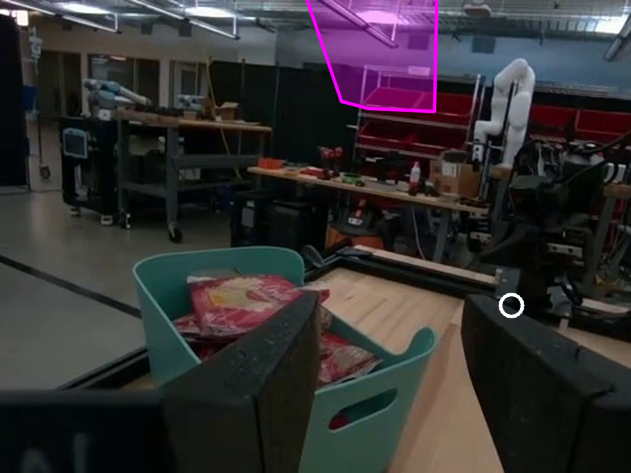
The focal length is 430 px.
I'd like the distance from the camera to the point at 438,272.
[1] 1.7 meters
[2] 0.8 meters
2
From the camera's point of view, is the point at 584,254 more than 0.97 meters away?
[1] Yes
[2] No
2
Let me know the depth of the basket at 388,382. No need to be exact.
0.3 meters
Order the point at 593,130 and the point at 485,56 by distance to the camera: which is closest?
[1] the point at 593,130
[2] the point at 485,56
1
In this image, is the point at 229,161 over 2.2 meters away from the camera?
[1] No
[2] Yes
2
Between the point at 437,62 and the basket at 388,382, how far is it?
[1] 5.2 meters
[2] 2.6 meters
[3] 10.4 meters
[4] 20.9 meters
1
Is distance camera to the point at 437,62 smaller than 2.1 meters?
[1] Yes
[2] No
2
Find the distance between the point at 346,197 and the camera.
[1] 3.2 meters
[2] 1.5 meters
1
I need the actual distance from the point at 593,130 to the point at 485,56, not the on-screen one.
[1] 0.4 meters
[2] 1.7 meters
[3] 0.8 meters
2
